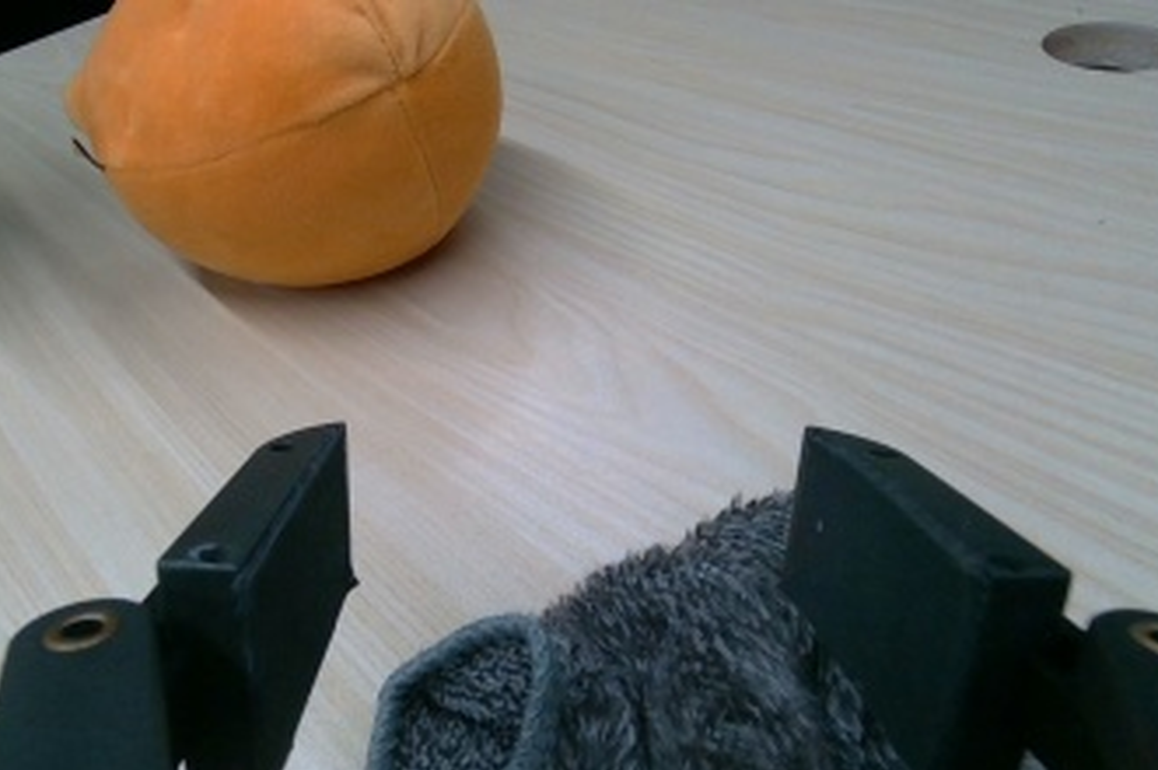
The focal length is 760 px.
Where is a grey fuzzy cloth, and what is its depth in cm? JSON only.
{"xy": [648, 712], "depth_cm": 12.7}
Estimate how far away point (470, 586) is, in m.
0.176
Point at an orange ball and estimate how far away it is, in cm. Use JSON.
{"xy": [288, 120], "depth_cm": 20.0}
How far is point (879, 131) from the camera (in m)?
0.288
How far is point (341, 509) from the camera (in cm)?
9.9
